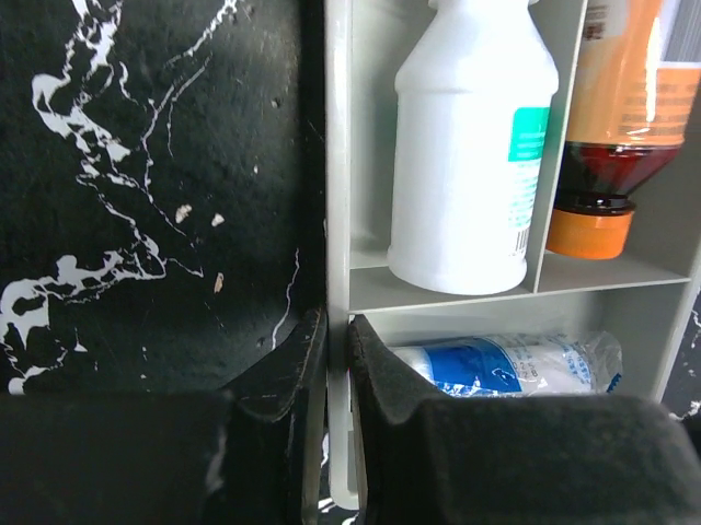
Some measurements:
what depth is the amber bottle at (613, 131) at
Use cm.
12.5

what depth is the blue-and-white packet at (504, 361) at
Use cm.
17.0

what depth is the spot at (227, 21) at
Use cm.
13.0

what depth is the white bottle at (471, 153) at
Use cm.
11.4

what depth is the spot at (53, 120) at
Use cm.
13.0

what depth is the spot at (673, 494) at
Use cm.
2.9

